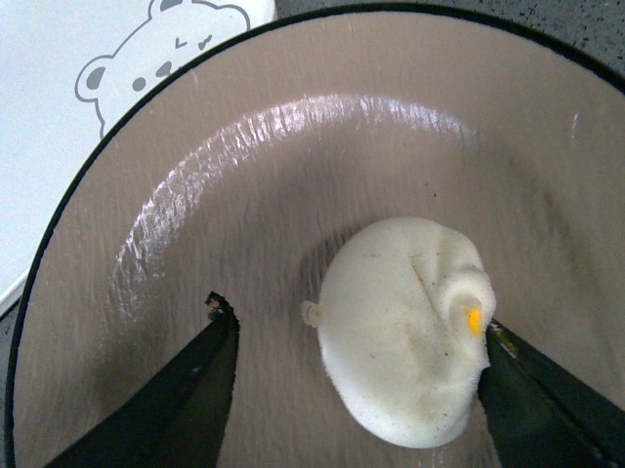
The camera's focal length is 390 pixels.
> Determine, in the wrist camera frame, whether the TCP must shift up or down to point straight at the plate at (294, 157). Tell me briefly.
Up from the camera's view.
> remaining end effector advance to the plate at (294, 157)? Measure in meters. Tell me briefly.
Still 0.07m.
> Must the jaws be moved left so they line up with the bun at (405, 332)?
No.
